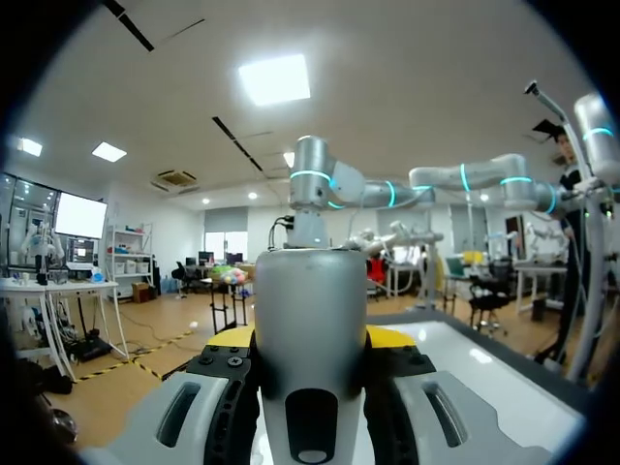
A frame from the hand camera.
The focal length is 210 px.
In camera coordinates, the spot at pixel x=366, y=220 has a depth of 480.4 centimeters.
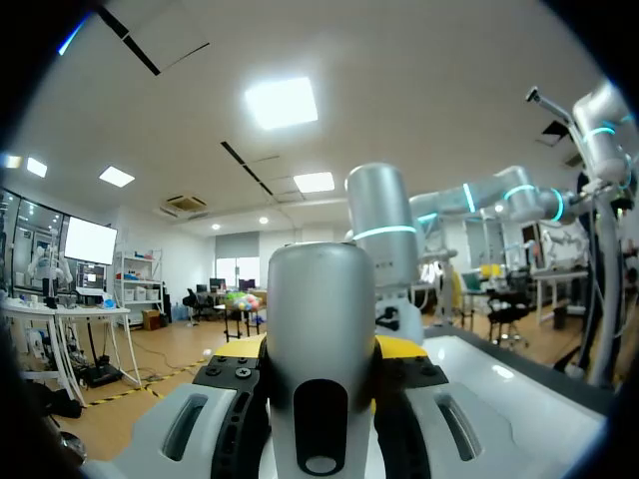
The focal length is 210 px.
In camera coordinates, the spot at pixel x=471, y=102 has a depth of 146.2 centimeters.
